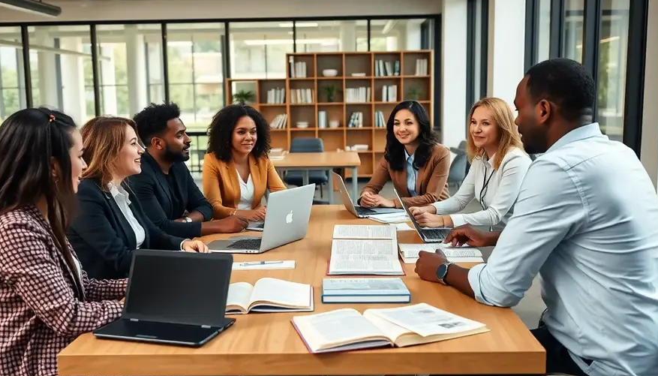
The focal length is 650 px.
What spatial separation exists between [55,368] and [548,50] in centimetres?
592

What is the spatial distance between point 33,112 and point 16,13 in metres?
10.4

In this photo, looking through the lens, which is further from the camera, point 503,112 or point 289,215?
point 503,112

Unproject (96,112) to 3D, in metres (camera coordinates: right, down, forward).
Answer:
(-4.04, -1.30, 11.26)

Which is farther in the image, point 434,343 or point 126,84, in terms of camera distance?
point 126,84

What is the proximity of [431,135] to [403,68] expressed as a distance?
646 cm

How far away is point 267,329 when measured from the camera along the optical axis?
1.61m

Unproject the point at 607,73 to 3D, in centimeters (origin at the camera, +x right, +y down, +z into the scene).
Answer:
(203, -84, 479)

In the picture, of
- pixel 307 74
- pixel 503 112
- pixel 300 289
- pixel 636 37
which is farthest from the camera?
pixel 307 74

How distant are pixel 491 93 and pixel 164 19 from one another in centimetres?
605

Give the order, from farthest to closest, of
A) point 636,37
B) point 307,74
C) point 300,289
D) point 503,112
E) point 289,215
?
point 307,74 > point 636,37 > point 503,112 > point 289,215 > point 300,289

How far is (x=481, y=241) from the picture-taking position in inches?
96.7

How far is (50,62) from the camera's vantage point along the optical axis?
11.2 m

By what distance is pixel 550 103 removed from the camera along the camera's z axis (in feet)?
5.99

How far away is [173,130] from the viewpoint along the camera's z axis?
3350 mm

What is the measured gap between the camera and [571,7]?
18.9ft

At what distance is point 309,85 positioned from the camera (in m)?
10.4

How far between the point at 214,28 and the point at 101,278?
9.21 meters

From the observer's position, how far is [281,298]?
71.5 inches

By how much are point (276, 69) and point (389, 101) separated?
203 centimetres

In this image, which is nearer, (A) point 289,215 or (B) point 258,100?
(A) point 289,215

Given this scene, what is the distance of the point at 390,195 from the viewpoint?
8.73 meters

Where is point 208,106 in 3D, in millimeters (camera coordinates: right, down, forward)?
(-2058, -1401, 11143)
